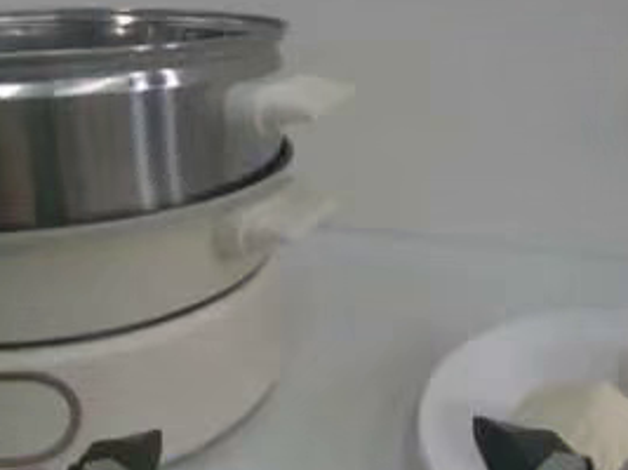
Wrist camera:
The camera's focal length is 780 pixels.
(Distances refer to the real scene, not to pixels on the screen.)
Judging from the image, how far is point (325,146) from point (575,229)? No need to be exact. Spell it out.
Twenty-four centimetres.

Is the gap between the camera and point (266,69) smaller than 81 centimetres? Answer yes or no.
Yes.

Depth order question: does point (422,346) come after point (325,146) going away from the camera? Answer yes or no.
No.

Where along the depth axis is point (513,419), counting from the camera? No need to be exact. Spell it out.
Forty-two centimetres.

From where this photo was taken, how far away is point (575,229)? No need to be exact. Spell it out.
Seventy-one centimetres.

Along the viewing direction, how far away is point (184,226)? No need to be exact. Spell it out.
Thirty-seven centimetres.

